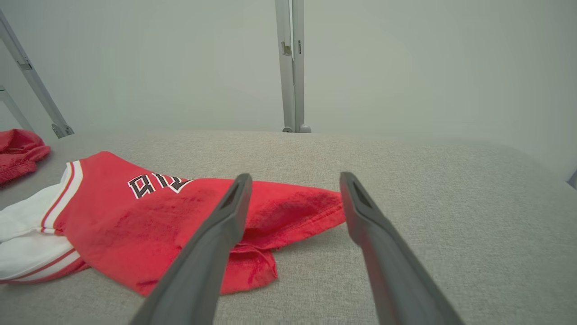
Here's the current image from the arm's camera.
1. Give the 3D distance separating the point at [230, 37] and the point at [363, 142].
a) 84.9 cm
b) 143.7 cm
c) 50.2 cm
c) 50.2 cm
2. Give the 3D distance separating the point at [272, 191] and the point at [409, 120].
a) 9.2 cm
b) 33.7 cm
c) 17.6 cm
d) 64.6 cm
d) 64.6 cm
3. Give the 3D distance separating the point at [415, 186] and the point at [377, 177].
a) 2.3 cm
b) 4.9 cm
b) 4.9 cm
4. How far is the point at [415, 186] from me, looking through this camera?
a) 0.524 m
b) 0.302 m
b) 0.302 m
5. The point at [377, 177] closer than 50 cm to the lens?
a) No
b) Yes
b) Yes
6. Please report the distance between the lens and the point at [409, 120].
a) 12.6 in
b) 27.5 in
b) 27.5 in
